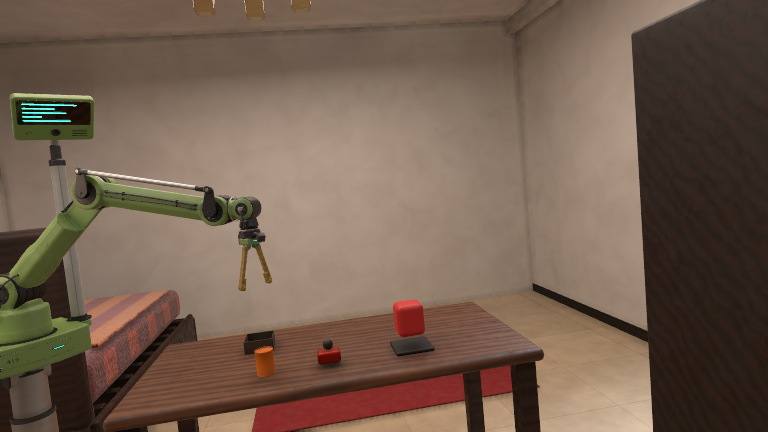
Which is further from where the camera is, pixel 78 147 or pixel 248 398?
pixel 78 147

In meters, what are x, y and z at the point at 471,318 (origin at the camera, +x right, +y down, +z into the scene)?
(0.370, 0.433, 2.026)

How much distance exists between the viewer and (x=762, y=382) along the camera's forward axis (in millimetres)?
921

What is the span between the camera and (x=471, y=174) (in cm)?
523.9

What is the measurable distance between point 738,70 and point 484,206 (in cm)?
441.1

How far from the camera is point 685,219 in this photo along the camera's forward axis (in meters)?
1.065

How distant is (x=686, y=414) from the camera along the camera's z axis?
44.30 inches

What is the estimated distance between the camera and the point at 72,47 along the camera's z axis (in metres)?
4.514

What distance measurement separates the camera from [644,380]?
3.028 meters

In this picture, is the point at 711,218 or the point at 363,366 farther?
the point at 363,366

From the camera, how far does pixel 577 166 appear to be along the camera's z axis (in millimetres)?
4320

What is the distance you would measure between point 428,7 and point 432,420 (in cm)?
363.9

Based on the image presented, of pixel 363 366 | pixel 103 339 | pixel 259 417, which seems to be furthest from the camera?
pixel 259 417

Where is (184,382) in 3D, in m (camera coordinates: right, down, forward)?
(-0.677, 0.565, 1.628)

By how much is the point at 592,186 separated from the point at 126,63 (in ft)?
14.627

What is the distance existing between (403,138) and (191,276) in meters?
2.589

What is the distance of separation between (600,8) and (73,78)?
471.0cm

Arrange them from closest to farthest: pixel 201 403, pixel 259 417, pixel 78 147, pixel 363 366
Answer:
pixel 201 403, pixel 363 366, pixel 259 417, pixel 78 147

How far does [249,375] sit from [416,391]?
5.772 ft

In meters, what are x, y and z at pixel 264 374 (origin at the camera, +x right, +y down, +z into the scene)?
(-0.400, 0.530, 1.604)

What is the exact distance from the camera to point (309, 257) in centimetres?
500.0

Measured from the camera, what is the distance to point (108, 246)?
15.323 feet

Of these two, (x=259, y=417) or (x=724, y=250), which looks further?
(x=259, y=417)
